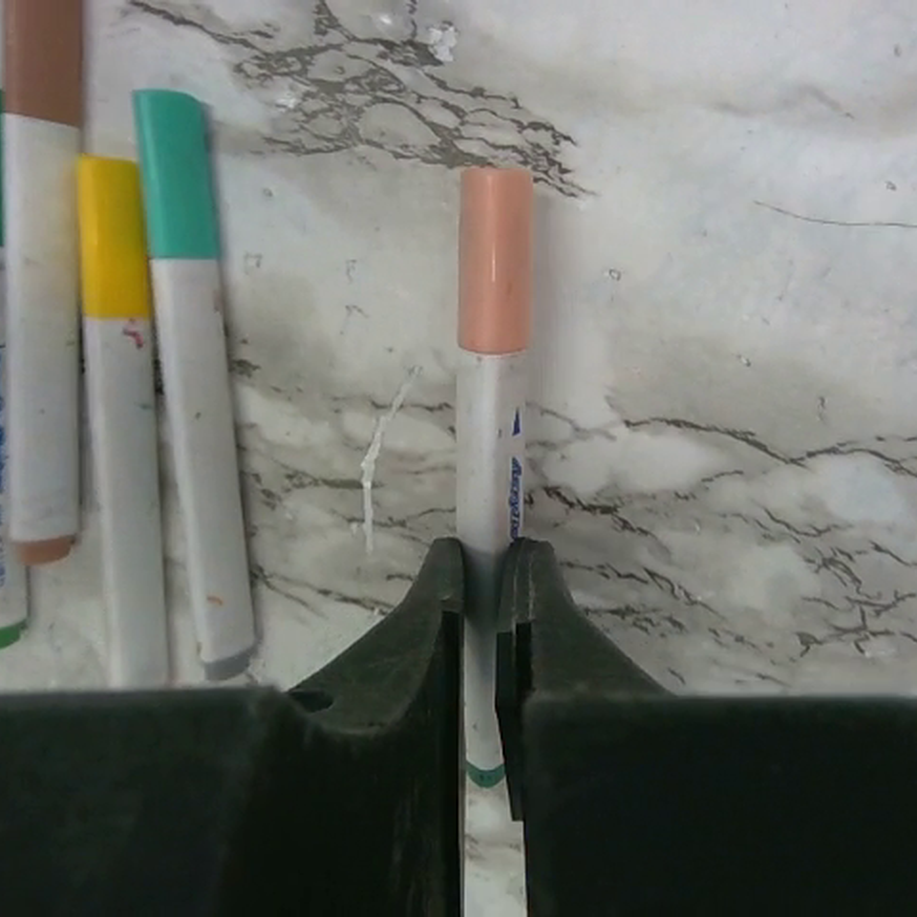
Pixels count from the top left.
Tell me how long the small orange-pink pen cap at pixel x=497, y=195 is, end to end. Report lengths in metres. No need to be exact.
Around 0.03 meters long.
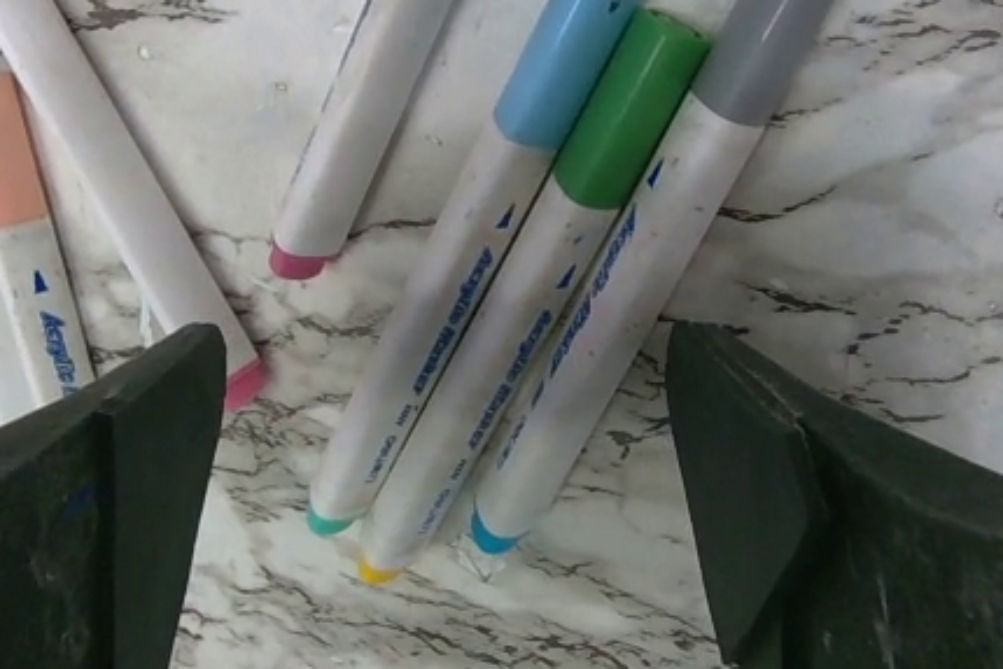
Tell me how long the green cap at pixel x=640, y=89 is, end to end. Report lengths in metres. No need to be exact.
Around 0.03 meters long.
